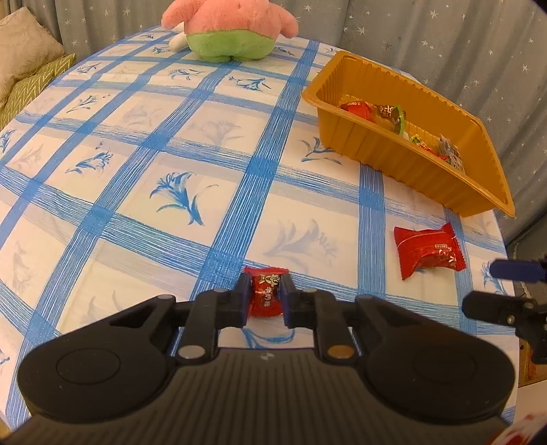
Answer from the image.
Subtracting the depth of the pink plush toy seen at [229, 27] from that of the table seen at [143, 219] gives -117 mm.
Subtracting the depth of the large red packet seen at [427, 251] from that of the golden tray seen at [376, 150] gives 59 mm.
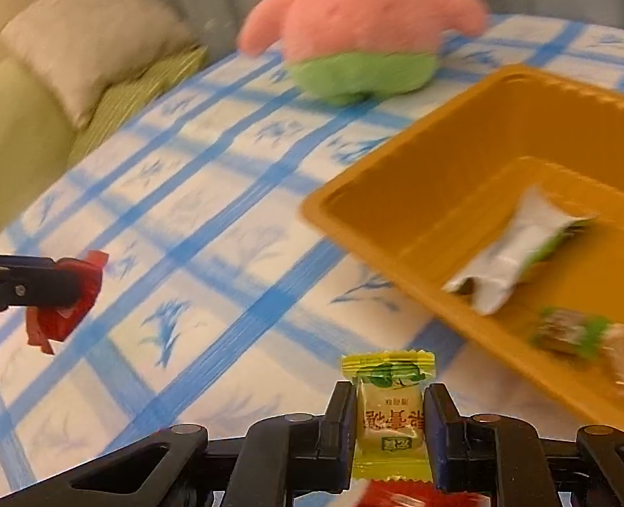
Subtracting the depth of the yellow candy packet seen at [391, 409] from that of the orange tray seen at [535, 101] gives 214 mm.
